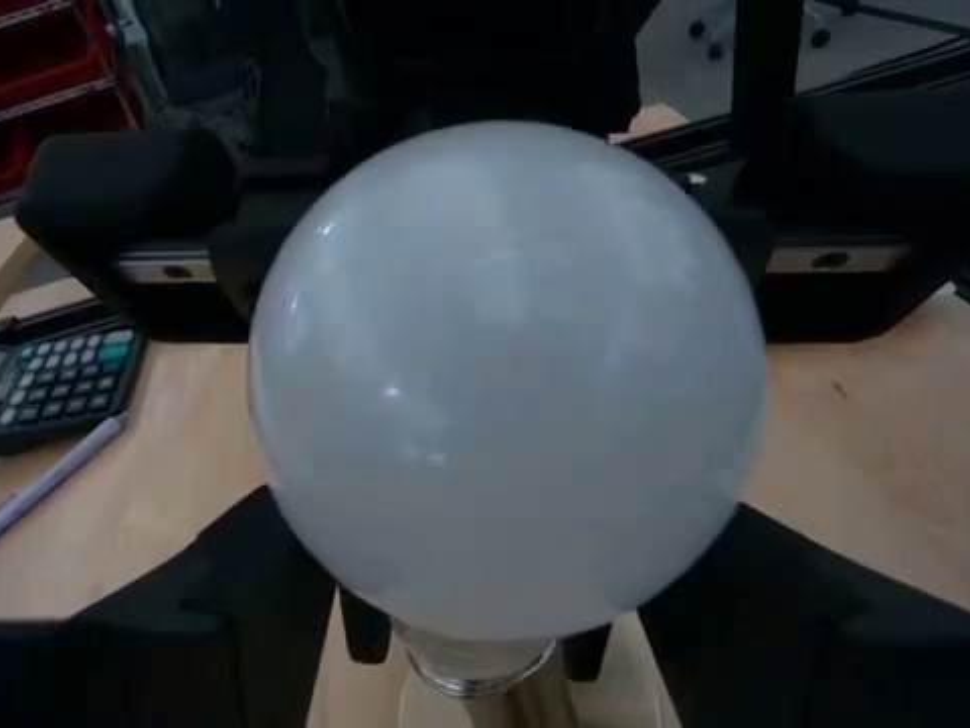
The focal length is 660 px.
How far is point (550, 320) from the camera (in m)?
0.057
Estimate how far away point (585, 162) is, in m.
0.063
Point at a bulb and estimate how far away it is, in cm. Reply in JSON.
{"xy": [506, 344], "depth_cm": 5.7}
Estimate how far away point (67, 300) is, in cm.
62.4
